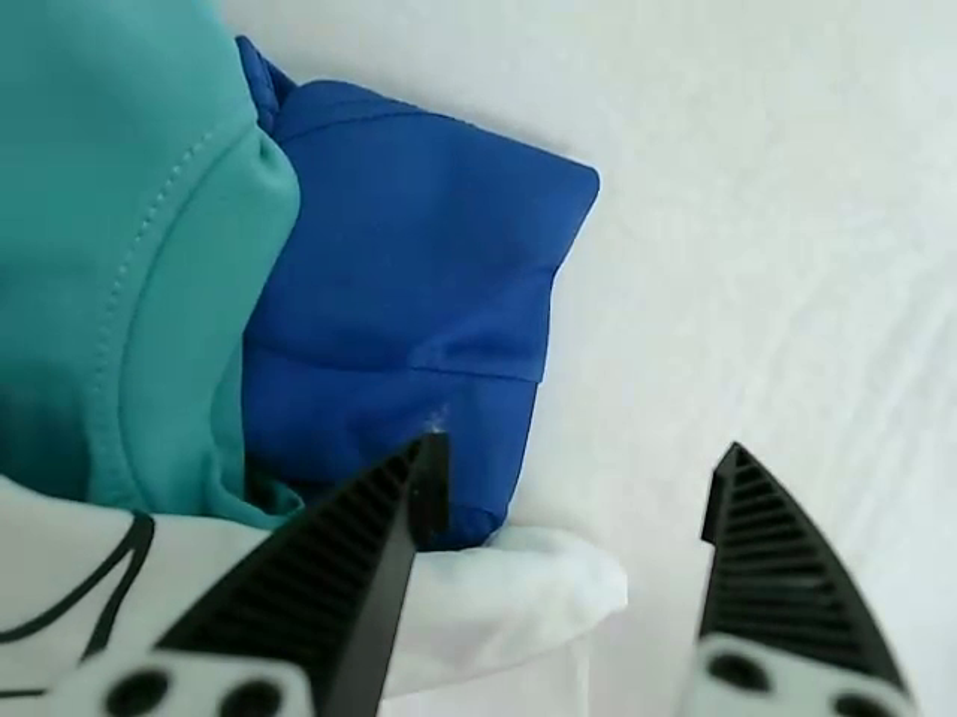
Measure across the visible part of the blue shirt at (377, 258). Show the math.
Actual size ≈ 9.6 cm
Edge pixels: (313, 492), (419, 110)
Size in the image = √((419 - 313)² + (492 - 110)²) = 396 px
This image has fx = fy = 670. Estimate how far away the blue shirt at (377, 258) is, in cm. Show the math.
Distance from the camera = focal length · actual size / size in the image = 670 · 9.6 / 396 = 16.2 cm
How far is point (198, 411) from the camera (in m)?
0.139
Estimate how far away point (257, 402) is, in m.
0.151
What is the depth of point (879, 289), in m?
0.179
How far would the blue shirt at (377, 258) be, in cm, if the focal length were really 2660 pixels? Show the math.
Distance from the camera = focal length · actual size / size in the image = 2660 · 9.6 / 396 = 64.5 cm
